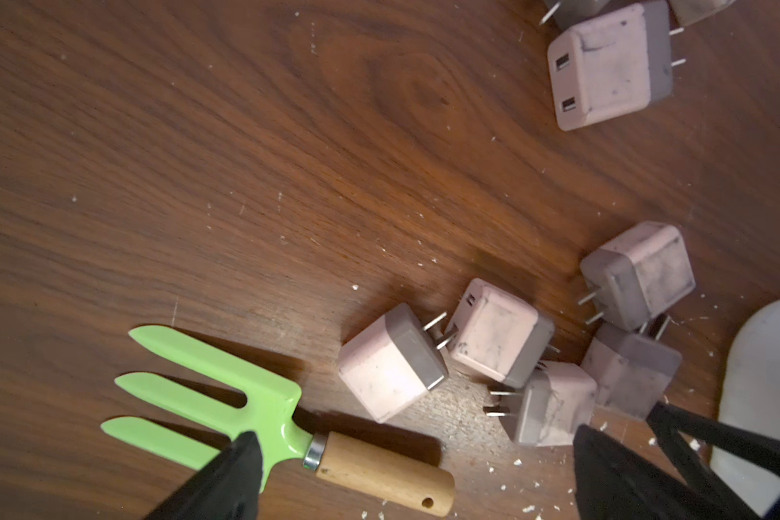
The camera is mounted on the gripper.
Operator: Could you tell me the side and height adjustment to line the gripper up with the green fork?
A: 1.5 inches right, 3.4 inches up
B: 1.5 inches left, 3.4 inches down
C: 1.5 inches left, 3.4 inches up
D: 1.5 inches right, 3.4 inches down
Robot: B
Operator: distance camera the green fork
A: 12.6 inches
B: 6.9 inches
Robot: B
